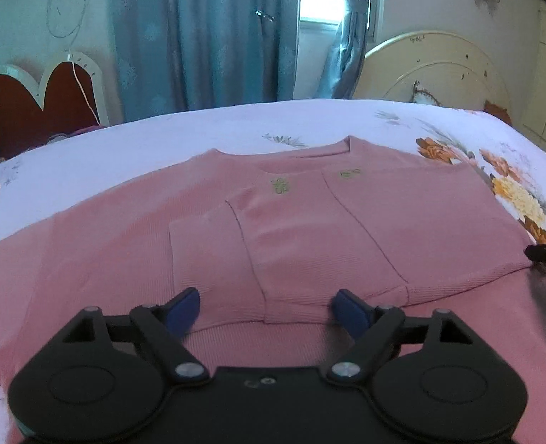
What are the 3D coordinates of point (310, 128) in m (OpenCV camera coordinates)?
(0.053, -0.130, 0.354)

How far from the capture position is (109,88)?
993 mm

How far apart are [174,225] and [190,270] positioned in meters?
0.047

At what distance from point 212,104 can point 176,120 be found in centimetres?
86.9

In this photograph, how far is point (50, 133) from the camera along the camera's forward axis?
973 mm

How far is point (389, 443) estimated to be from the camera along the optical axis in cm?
3.5

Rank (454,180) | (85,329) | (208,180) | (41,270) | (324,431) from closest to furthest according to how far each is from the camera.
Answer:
(324,431) → (85,329) → (41,270) → (208,180) → (454,180)

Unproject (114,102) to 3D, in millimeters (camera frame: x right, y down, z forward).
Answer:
(-772, -598, 1040)

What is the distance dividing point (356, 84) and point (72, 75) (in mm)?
1412

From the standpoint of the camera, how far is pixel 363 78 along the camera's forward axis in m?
1.192

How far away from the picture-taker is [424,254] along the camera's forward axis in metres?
0.177

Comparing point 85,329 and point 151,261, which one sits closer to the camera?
point 85,329

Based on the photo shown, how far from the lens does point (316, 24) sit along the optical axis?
3.403ft

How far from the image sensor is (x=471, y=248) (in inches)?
7.15

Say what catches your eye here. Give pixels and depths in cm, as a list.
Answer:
- cream headboard (434,68): 117.1 cm
- white sheet (167,142): 32.2 cm

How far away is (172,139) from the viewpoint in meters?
0.330

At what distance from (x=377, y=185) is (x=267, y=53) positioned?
106.6 cm

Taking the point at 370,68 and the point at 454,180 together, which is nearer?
the point at 454,180
